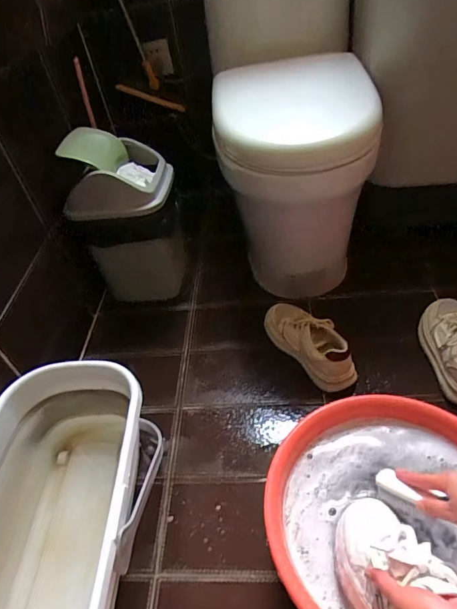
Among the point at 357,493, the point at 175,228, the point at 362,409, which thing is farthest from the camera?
the point at 175,228

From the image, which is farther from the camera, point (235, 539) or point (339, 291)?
point (339, 291)

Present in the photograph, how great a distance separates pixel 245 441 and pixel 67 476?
34.0 cm

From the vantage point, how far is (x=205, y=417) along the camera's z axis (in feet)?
2.832

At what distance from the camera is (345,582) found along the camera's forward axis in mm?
525

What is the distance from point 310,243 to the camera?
0.894 meters

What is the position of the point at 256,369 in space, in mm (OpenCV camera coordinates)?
(62, 145, 924)

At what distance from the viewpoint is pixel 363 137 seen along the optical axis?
70.2 centimetres

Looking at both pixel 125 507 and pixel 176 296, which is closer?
pixel 125 507

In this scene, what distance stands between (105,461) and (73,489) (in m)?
0.071

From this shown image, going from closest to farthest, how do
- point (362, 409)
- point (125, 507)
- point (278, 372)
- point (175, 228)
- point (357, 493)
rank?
point (125, 507) < point (357, 493) < point (362, 409) < point (278, 372) < point (175, 228)

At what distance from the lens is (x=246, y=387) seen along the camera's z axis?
2.943 ft

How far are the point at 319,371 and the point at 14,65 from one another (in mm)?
965

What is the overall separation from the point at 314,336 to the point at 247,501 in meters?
0.342

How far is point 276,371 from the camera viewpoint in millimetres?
918

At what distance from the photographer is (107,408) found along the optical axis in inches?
32.06

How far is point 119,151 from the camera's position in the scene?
105.2 centimetres

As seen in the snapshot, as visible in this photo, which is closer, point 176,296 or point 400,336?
point 400,336

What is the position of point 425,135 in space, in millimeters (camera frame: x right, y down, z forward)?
(461, -394, 974)

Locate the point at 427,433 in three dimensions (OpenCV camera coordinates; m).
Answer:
(0.322, 0.209, 0.674)

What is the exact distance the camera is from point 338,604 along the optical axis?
54.5cm

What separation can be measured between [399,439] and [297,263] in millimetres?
436
